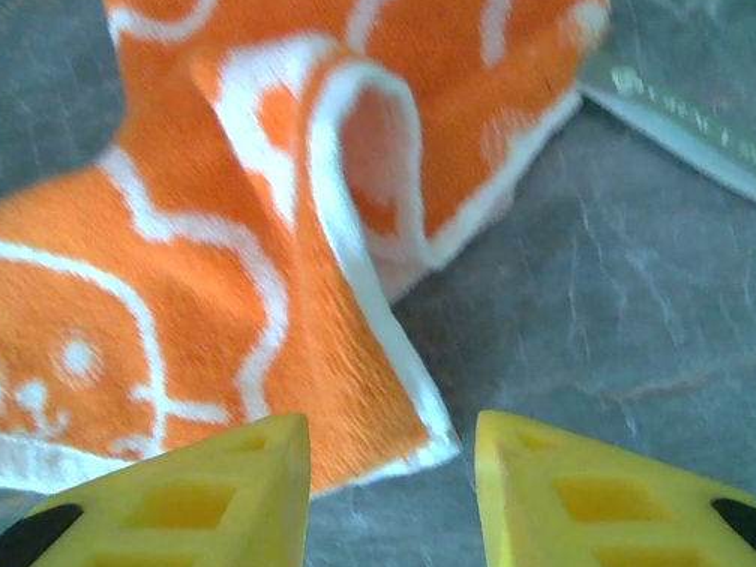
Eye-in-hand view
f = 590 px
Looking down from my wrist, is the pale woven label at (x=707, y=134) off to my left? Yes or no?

No

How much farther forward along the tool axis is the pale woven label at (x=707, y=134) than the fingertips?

Something like 0.068 meters.

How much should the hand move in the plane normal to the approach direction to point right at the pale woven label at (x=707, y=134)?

It's 0.077 meters right and 0.029 meters up in the gripper's frame.

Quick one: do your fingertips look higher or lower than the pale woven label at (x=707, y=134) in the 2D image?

The fingertips are lower in the 2D image.

